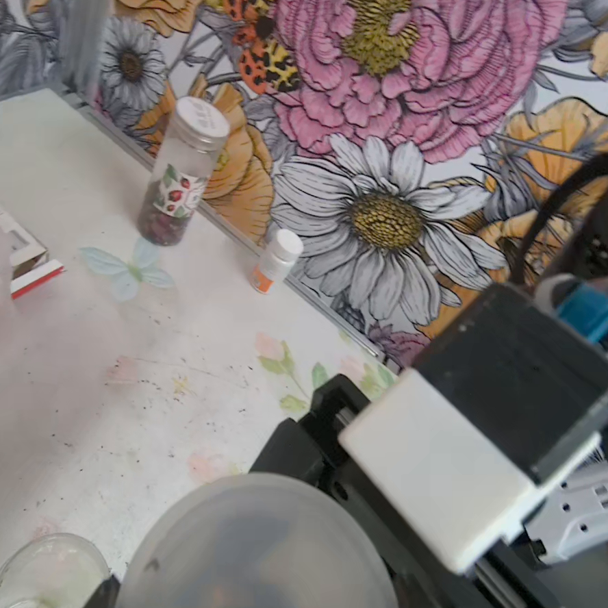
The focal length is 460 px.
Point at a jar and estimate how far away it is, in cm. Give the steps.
Position in the image: (196, 135)
Endpoints: (151, 241), (209, 102)
Size in pixels = √((209 - 151)² + (241 - 102)²) = 151 px
Physical size ≈ 17.5 cm
Distance from the camera = focal length × physical size / size in pixels = 460 × 17.5 / 151 = 53.3 cm
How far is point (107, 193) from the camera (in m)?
0.620
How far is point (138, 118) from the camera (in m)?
0.757
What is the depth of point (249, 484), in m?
0.097
